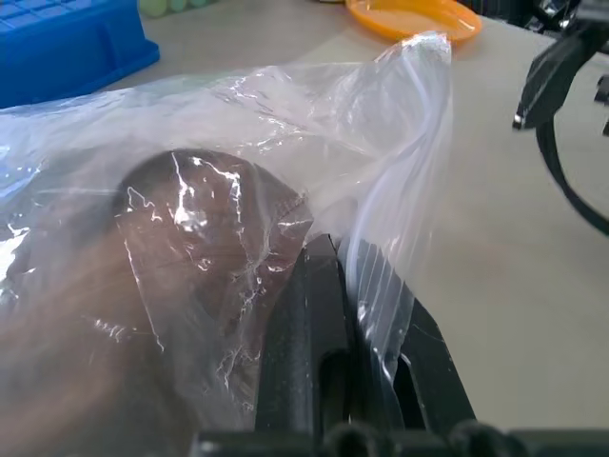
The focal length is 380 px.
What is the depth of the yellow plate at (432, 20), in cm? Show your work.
Actual span ≈ 16.5 cm
Endpoints: (359, 20), (481, 20)
Span in the image = 481 − 359 = 122 px
Depth = focal length × actual span ÷ span in the image = 380 × 16.5 ÷ 122 = 51.4 cm
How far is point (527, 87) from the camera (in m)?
0.146
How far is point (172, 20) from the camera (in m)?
0.457
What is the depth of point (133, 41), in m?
0.354
